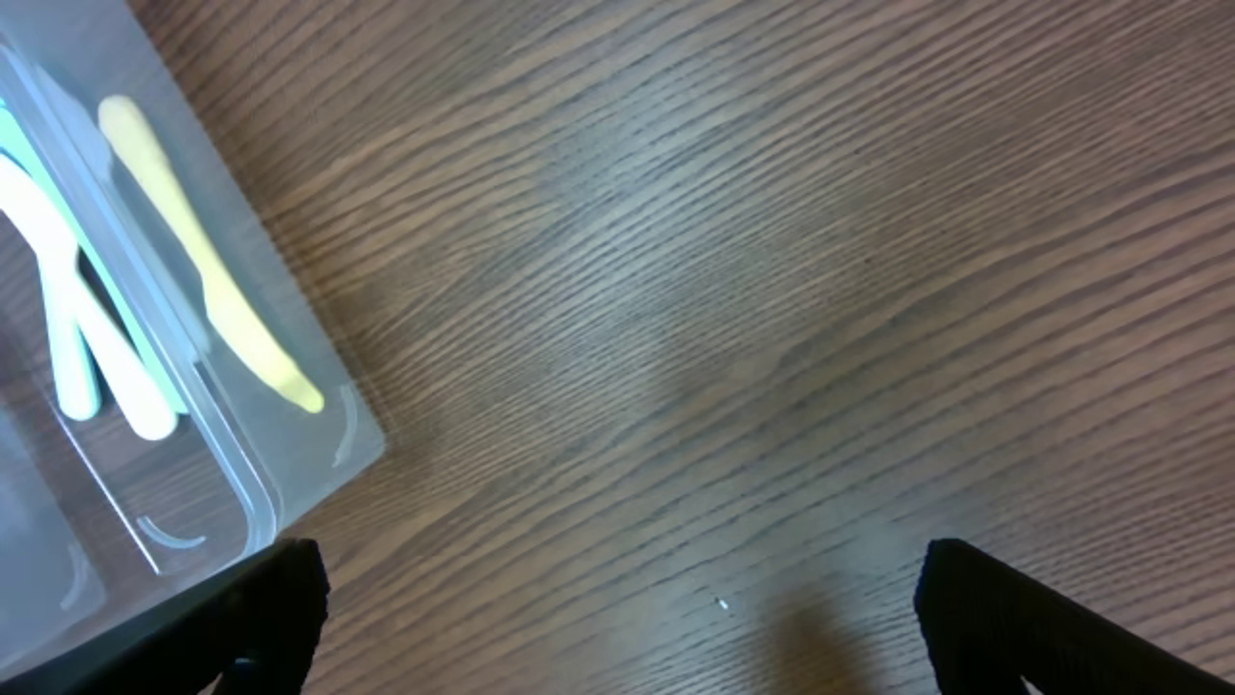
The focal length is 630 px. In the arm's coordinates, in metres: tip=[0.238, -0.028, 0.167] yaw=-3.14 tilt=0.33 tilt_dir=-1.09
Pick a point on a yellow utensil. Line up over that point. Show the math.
Yellow utensil: pixel (126, 128)
Where the gripper would land: (677, 370)
Offset right in the picture ~ -0.260 m
Offset up in the picture ~ 0.106 m
Picture right, in the arm's axes = (cos(yaw), sin(yaw)) = (cos(-3.14), sin(-3.14)) = (-1.000, -0.002)
Picture up, in the arm's axes = (-sin(yaw), cos(yaw)) = (0.002, -1.000)
Move = offset right * picture right + offset up * picture up = -0.260 * (-1.000, -0.002) + 0.106 * (0.002, -1.000) = (0.260, -0.105) m
Target = tip + move = (0.238, -0.028) + (0.260, -0.105) = (0.498, -0.133) m
Distance to move = sqrt(0.260**2 + (-0.105)**2) = 0.280 m
Already lined up (within 0.02 m)? 0.280 >= 0.02, so no
